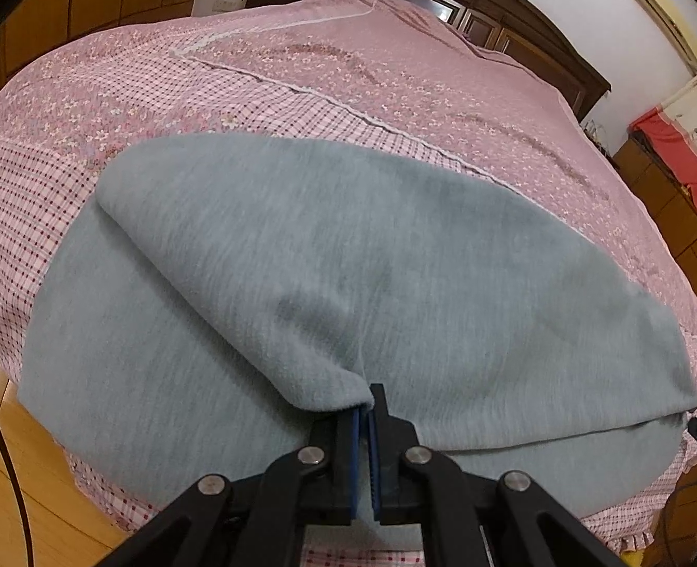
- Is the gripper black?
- Yes, mostly black.
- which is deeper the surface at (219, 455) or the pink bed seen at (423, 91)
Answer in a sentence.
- The pink bed seen at (423, 91) is further.
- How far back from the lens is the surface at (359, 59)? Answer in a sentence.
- Its depth is about 0.327 m.
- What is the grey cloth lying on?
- The grey cloth is lying on a pink patterned bedspread.
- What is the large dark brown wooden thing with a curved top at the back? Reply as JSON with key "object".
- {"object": "headboard"}
